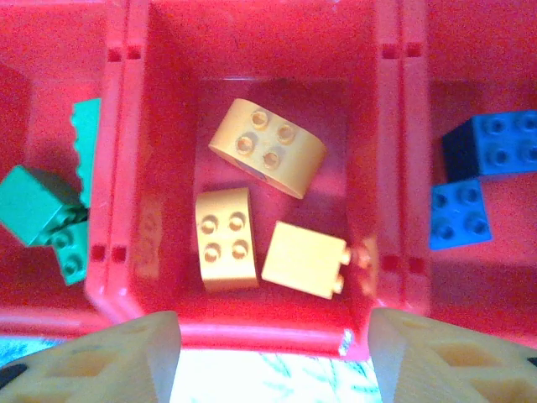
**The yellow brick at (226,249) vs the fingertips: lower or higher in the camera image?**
higher

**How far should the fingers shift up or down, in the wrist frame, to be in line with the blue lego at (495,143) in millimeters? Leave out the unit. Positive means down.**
-28

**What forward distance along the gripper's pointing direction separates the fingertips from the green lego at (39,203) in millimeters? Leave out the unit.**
103

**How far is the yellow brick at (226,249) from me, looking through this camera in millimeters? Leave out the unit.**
189

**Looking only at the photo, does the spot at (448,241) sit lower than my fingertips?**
no

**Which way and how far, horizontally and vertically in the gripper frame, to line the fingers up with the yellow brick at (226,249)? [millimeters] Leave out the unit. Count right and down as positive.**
(-26, 34)

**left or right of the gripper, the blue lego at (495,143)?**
right

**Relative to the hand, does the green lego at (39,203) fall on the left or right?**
left

